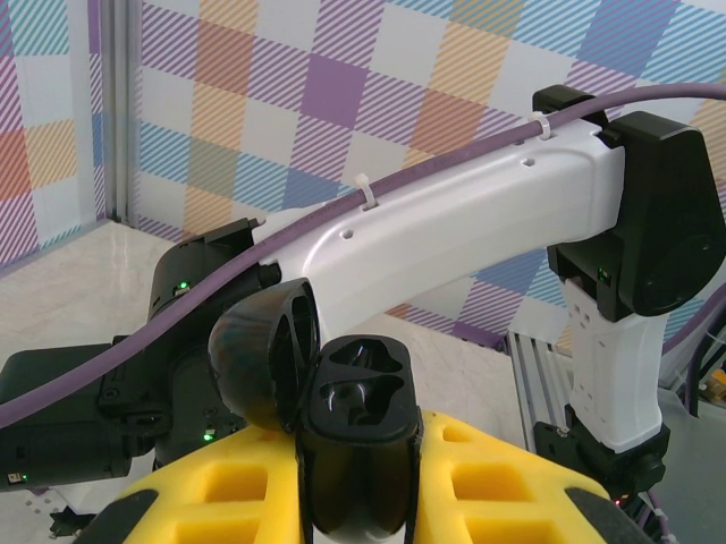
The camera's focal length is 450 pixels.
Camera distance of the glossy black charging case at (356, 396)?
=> 8.3 cm, roughly.
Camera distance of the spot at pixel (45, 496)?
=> 27.2 cm, roughly.
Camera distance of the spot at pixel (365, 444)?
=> 6.7 cm, roughly.
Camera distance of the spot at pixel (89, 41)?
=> 64.4 cm, roughly.
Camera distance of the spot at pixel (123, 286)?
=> 62.1 cm, roughly.
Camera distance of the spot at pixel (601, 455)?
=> 42.2 cm, roughly.
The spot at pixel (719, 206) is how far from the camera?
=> I'd say 22.8 cm.
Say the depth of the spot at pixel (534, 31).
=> Roughly 58.2 cm from the viewpoint.
